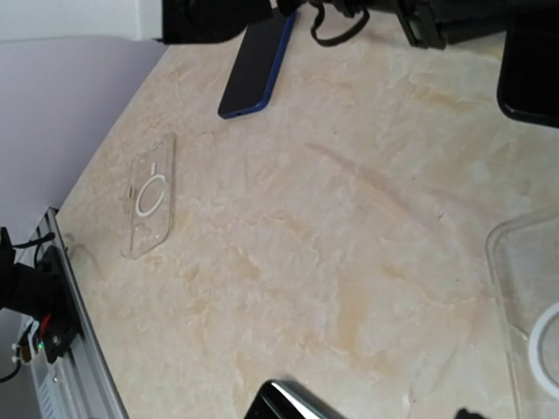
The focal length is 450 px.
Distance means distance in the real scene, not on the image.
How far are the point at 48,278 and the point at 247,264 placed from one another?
0.339 meters

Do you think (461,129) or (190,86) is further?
(190,86)

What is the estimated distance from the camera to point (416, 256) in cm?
27.4

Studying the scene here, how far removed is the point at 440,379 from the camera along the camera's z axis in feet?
0.762

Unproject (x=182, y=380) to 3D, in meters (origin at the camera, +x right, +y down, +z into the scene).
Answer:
(-0.079, 0.144, 0.358)

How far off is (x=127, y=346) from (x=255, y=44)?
1.167 ft

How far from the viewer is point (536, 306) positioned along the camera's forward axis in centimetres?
21.5

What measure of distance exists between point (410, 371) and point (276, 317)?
11.2 centimetres

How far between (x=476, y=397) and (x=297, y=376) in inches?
4.74

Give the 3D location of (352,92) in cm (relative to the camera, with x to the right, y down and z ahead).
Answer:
(6.6, -10.0, 37.1)

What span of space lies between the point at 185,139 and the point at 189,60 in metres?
0.159

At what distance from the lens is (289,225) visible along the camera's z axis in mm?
354

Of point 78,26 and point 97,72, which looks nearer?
point 78,26

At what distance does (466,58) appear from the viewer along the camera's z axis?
30.9 centimetres

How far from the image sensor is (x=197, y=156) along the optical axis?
1.585ft

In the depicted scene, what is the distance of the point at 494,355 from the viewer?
21.9 centimetres

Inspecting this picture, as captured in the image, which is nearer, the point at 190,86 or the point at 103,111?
the point at 190,86

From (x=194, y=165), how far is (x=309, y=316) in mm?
240

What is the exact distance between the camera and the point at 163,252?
449mm

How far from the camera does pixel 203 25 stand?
0.958 ft

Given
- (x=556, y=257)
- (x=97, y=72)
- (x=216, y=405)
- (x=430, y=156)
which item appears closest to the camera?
(x=556, y=257)

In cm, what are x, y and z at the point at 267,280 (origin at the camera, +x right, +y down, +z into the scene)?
(-0.6, 5.5, 34.4)

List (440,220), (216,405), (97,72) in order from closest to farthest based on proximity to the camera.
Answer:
1. (440,220)
2. (216,405)
3. (97,72)
